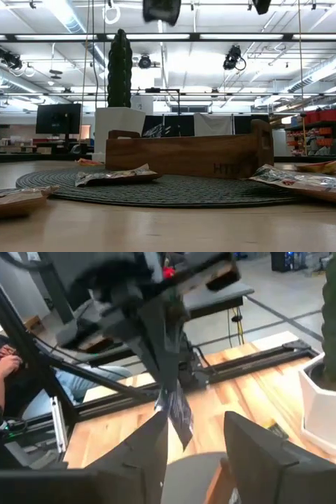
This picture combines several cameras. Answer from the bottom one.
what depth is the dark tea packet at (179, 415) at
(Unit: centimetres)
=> 21.4 centimetres
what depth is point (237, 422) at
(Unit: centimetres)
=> 8.9 centimetres
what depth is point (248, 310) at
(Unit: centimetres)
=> 339.2 centimetres
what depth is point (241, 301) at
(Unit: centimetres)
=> 93.5 centimetres
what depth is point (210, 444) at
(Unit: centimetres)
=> 51.2 centimetres
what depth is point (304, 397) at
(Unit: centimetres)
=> 42.8 centimetres
